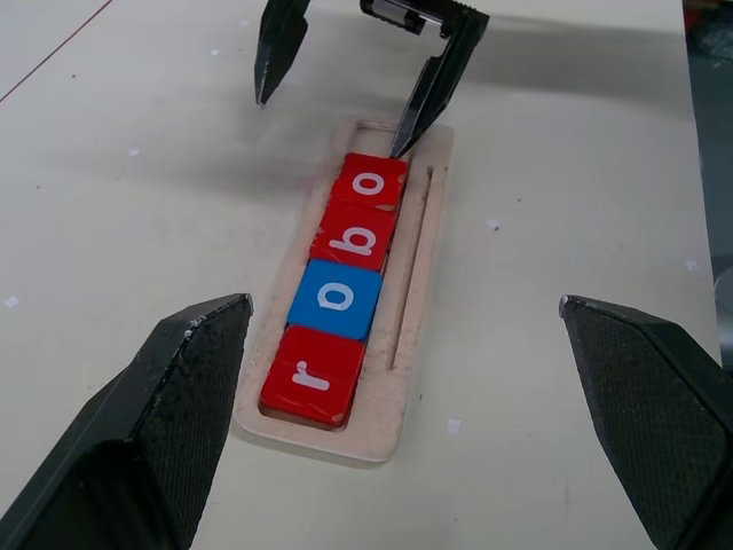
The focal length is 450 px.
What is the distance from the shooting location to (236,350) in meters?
0.094

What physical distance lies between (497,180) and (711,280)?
0.331ft

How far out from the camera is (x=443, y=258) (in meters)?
0.193

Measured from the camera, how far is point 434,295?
0.604 feet

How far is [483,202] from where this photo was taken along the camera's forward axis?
0.209 m

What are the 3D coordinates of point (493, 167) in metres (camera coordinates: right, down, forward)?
(0.062, -0.053, 0.219)

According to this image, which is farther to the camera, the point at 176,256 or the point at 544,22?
the point at 544,22

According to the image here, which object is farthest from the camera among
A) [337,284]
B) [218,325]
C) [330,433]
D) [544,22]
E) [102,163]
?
[544,22]

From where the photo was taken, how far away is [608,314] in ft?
0.276

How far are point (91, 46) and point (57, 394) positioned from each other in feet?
0.743

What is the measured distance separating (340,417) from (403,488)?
0.102 feet

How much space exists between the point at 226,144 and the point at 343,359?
0.439 feet

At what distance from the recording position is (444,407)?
162 millimetres

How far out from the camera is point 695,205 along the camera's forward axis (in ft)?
0.693

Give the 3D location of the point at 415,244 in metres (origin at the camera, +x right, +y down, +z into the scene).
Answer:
(0.021, -0.014, 0.195)

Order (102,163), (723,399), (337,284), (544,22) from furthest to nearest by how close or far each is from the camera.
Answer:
(544,22) → (102,163) → (337,284) → (723,399)

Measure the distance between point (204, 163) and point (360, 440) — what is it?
155 mm

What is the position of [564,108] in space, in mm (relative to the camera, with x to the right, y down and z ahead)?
(107, -92, 243)

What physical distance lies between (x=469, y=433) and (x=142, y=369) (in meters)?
0.121

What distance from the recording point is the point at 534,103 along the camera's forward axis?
24.3 cm

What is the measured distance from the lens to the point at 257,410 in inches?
6.23

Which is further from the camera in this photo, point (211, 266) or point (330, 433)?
point (211, 266)

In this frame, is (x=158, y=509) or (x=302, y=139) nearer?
(x=158, y=509)
